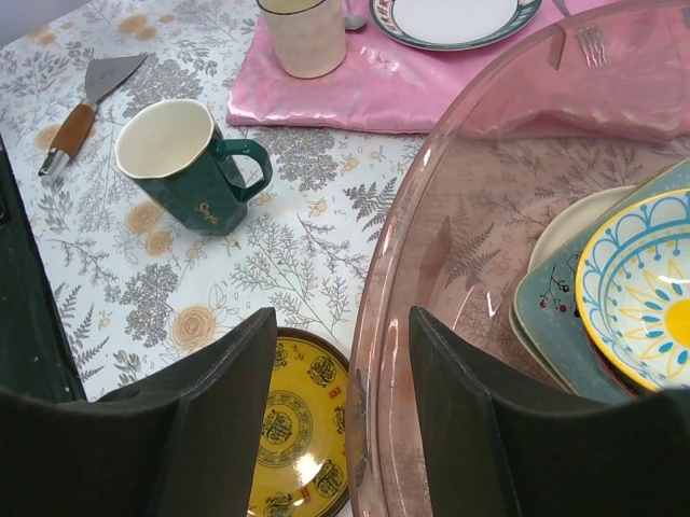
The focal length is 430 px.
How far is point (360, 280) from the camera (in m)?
0.375
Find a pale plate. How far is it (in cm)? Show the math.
Location: (429, 24)
Edge pixels: (377, 25), (524, 25)
Span in the image = 524 - 377 = 147 px
Physical span ≈ 16.2 cm
Depth = focal length · physical span / span in the image = 430 · 16.2 / 147 = 47.4 cm
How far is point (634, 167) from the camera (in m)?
0.382
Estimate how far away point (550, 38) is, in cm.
25.2
